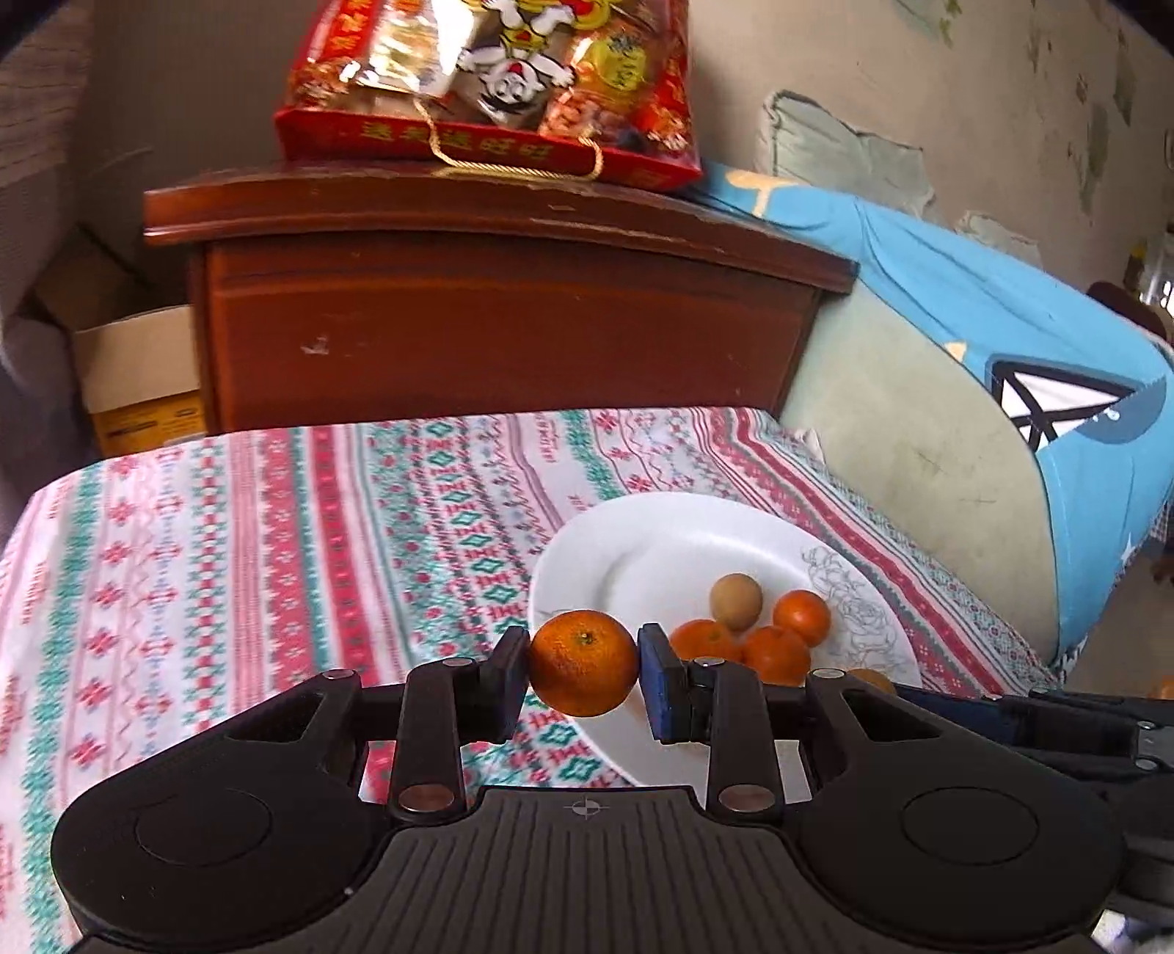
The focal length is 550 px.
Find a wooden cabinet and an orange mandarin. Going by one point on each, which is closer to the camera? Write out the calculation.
Wooden cabinet: at (500, 323), depth ≈ 31.0 cm
Orange mandarin: at (584, 661), depth ≈ 13.9 cm
Depths: 13.9 < 31.0
Closer: orange mandarin
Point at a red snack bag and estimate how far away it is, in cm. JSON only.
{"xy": [492, 81], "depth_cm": 35.7}
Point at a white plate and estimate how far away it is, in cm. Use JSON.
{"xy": [632, 544], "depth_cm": 28.9}
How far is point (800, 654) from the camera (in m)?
0.22
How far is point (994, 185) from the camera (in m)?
0.87
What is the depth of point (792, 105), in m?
0.51
